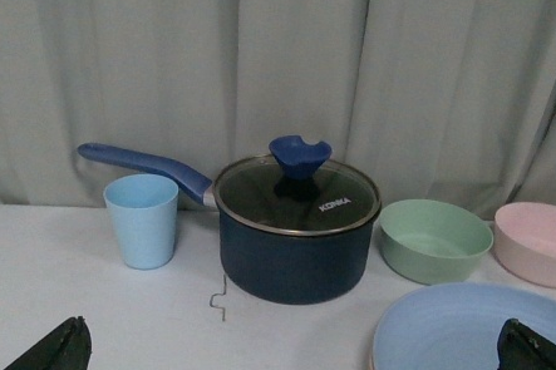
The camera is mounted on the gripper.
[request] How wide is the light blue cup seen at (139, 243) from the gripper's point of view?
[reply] around 64 mm
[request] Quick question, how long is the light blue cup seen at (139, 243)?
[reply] around 103 mm
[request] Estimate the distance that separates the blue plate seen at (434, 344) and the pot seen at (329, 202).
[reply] around 159 mm
